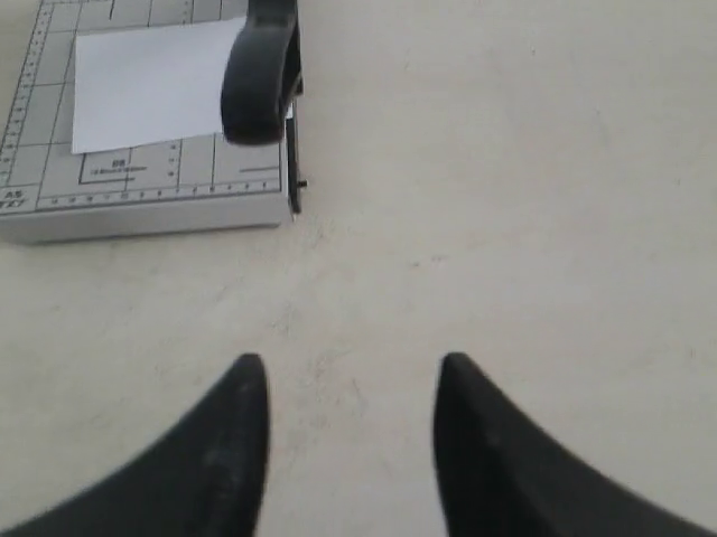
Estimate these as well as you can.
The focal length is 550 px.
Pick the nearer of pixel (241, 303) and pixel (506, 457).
pixel (506, 457)

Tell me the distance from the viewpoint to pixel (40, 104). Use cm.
35.2 cm

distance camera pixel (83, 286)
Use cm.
33.5 cm

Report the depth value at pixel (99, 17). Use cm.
38.8 cm

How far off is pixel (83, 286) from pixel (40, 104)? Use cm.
12.1 cm

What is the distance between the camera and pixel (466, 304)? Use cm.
31.9 cm

